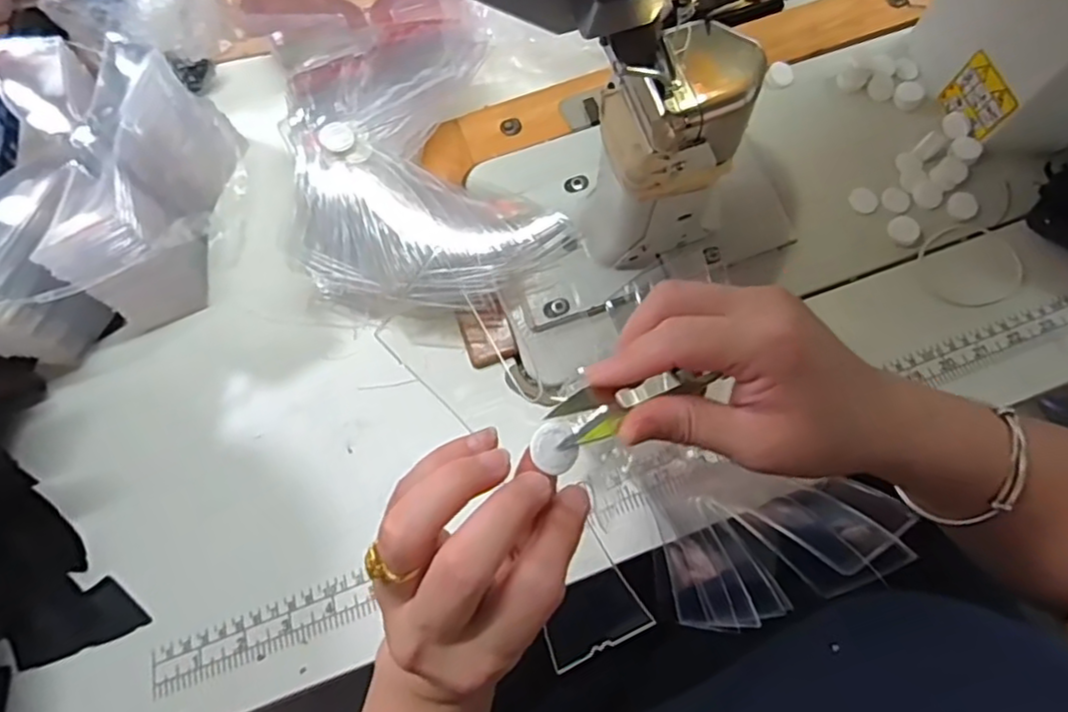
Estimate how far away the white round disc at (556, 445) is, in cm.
25.3
